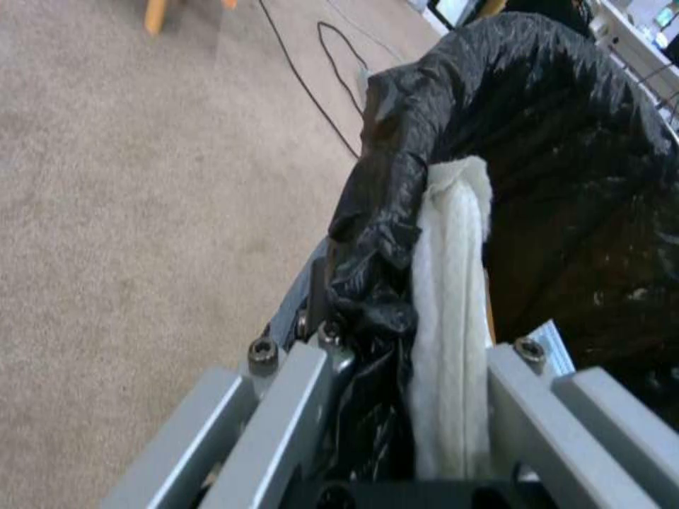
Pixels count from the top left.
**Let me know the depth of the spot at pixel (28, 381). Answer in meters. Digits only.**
0.387

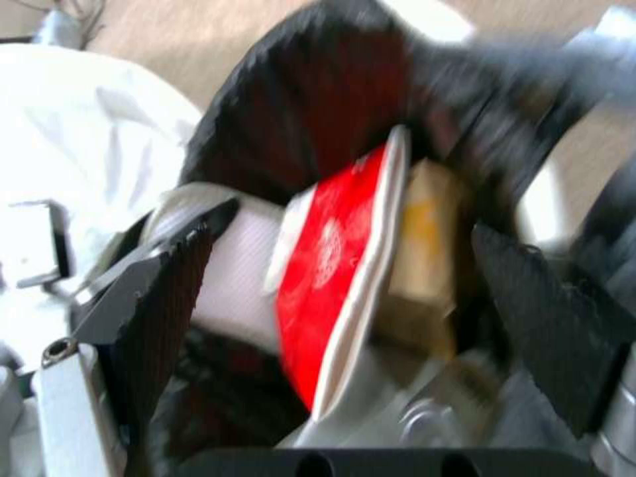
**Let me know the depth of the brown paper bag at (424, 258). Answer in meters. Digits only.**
0.290

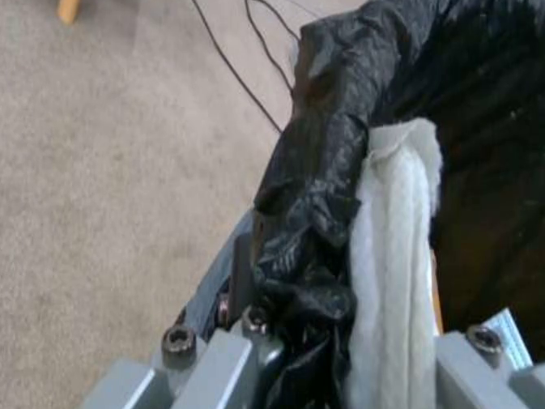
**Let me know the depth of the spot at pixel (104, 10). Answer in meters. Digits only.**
0.938

